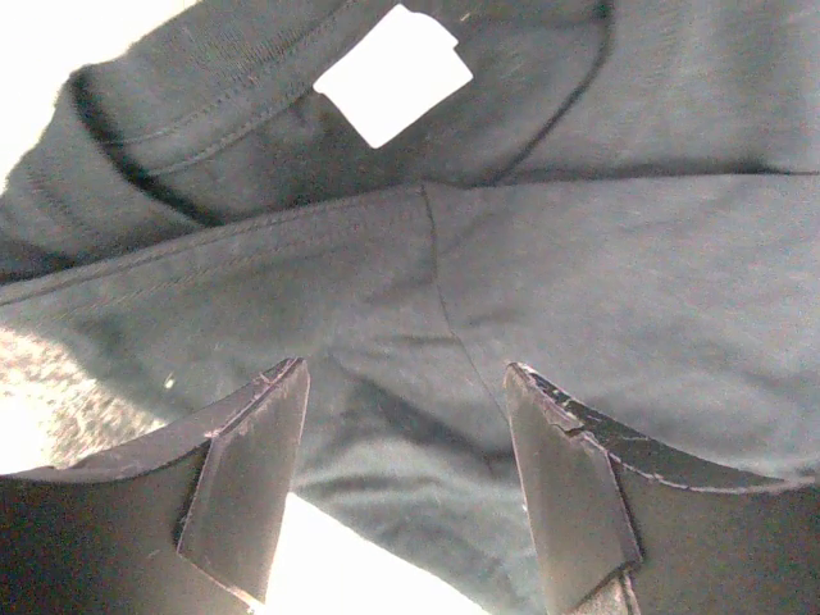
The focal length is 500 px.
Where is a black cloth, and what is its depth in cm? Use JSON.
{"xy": [596, 218], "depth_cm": 16.4}
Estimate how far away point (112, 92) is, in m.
0.129
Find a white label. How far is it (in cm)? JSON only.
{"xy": [402, 69], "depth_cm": 13.5}
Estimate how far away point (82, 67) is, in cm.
12.6
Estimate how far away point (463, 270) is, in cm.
16.6
